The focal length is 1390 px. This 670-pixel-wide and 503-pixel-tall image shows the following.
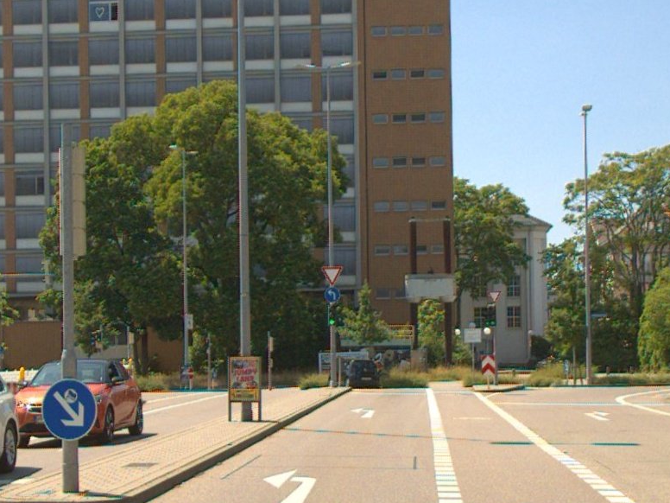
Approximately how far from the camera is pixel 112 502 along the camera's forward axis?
1349cm

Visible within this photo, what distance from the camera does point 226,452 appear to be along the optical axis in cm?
2003

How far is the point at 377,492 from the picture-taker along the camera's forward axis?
15477mm

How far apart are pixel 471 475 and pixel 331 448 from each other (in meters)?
5.08

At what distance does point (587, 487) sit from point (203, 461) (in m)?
5.05

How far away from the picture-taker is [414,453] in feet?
70.2

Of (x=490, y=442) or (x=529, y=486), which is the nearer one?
(x=529, y=486)

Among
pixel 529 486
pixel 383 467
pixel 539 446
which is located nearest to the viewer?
pixel 529 486

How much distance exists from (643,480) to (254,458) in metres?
5.95

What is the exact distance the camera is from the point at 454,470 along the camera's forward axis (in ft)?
59.8

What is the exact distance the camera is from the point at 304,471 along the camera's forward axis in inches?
714

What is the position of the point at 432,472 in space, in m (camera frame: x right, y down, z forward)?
(1.27, 2.75, 18.21)

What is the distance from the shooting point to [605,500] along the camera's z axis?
14.7 m

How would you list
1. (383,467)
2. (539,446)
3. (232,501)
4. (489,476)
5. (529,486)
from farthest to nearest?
1. (539,446)
2. (383,467)
3. (489,476)
4. (529,486)
5. (232,501)

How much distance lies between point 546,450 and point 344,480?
617 centimetres

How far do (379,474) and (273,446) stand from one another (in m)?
5.14

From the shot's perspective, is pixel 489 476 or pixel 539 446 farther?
pixel 539 446

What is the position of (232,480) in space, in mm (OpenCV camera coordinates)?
(-1233, 2636, 16675)

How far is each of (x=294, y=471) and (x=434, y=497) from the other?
144 inches

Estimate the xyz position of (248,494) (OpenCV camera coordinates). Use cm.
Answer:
(-94, 253, 1509)

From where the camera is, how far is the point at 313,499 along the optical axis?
47.6ft

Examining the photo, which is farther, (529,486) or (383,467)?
(383,467)

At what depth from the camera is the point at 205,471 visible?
17.8 metres
